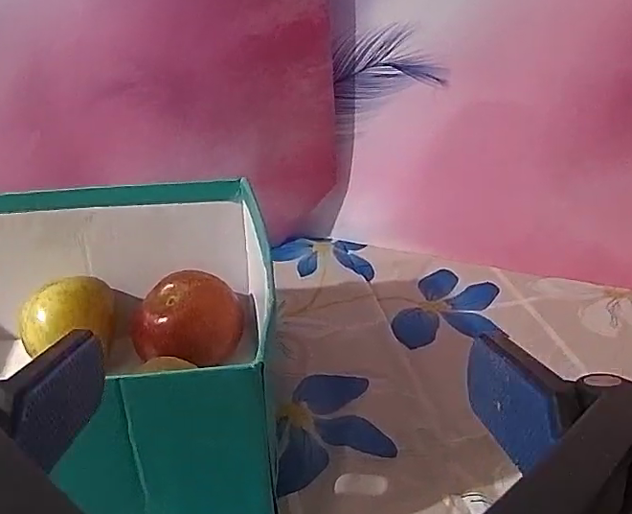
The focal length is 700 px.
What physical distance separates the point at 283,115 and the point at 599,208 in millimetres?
253

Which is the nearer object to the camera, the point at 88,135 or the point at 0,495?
the point at 0,495

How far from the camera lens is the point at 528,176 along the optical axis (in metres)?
0.522

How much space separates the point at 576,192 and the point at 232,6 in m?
0.293

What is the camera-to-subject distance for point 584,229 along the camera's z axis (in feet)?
1.680

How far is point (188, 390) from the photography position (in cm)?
26.1

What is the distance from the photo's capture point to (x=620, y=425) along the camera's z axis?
82 mm

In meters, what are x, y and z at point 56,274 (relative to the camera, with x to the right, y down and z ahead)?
(-0.172, 0.014, 0.455)

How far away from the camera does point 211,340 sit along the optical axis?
424mm

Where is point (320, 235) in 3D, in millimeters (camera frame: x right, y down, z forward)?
(4, -18, 609)

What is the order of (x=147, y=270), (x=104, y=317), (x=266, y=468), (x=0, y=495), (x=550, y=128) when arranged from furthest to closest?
(x=550, y=128) > (x=147, y=270) > (x=104, y=317) > (x=266, y=468) > (x=0, y=495)

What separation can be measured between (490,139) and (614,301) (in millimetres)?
155

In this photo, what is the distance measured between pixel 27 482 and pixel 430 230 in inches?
20.52

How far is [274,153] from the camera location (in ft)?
1.843

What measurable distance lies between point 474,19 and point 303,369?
0.283 metres

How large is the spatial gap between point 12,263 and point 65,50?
0.167 m

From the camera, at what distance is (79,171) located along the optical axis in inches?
20.98

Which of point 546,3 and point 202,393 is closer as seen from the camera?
point 202,393

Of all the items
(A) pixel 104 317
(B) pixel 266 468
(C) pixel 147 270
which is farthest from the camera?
(C) pixel 147 270

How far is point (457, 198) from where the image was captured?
0.555 meters

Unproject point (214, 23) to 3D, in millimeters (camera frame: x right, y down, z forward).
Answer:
(-75, -173, 509)

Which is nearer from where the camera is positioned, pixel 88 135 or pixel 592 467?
pixel 592 467

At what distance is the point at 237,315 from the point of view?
437 mm
